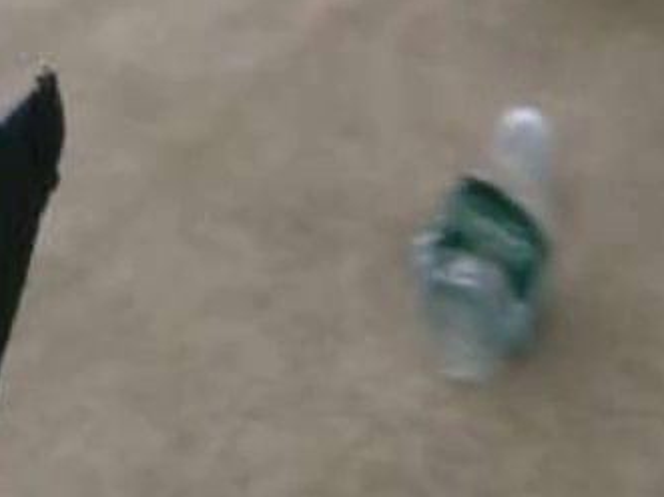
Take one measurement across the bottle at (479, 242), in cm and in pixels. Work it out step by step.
Real span ≈ 7.4 cm
Edge pixels: (416, 239), (550, 246)
Apparent span = √((550 - 416)² + (246 - 239)²) = 134 px
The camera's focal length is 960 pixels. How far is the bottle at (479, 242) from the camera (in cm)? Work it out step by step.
Depth = focal length · real span / apparent span = 960 · 7.4 / 134 = 53.0 cm
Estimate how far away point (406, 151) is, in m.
0.666
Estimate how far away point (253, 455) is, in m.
0.486
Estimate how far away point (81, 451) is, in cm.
49.3
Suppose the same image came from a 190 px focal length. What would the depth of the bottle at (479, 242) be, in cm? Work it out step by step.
Depth = focal length · real span / apparent span = 190 · 7.4 / 134 = 10.5 cm
